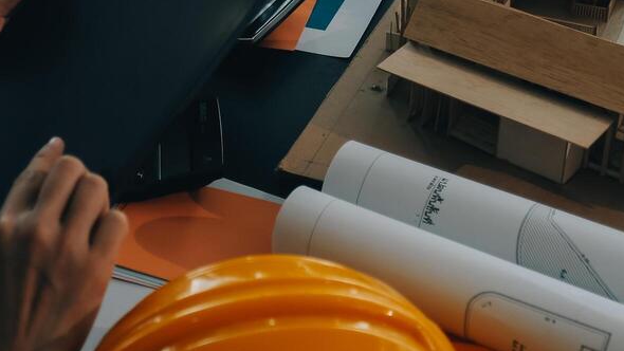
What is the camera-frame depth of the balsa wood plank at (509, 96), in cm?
77.8
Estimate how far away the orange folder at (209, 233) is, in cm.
75.6
